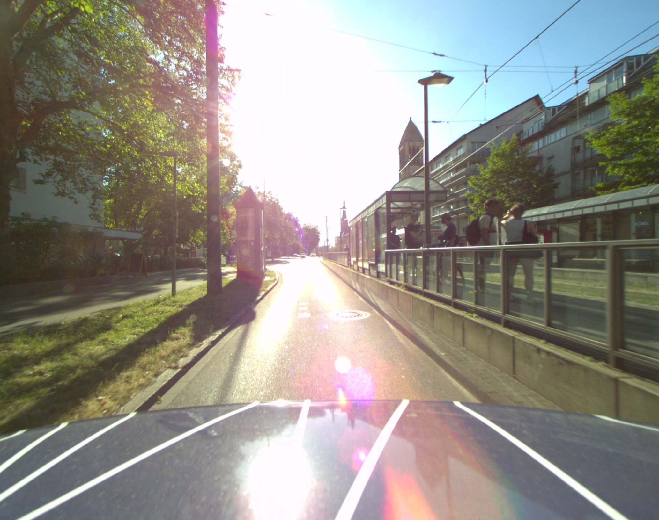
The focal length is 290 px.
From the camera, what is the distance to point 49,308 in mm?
6993

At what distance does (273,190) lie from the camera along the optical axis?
73.0 meters

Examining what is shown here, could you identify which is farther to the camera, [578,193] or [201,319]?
[578,193]

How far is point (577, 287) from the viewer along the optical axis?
10.6 metres

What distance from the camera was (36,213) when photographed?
15366 mm

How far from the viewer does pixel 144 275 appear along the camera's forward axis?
1638 cm

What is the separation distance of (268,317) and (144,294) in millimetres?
5363

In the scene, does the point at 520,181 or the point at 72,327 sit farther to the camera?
the point at 520,181

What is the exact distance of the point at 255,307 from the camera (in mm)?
8731

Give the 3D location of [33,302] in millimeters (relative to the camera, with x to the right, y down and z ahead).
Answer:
(-8480, 1218, 7682)

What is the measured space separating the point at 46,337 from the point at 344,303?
6.83 metres

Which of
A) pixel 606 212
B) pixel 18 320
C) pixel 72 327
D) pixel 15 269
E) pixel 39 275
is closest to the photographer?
pixel 72 327

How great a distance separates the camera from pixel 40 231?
29.9 ft

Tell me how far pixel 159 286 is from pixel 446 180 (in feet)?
167

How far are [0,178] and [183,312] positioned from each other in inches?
275

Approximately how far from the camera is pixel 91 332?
4.96 m

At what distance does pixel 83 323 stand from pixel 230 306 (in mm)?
3590

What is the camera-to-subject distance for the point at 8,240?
8.22m

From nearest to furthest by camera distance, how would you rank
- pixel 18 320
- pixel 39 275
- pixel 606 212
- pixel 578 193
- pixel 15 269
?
1. pixel 18 320
2. pixel 15 269
3. pixel 39 275
4. pixel 606 212
5. pixel 578 193

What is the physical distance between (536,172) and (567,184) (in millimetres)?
4439

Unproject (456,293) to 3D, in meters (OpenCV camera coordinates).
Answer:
(1.87, 0.49, 4.50)

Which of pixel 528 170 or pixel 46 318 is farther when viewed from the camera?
pixel 528 170

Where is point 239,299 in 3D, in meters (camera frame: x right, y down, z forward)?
(-3.16, 1.37, 9.79)
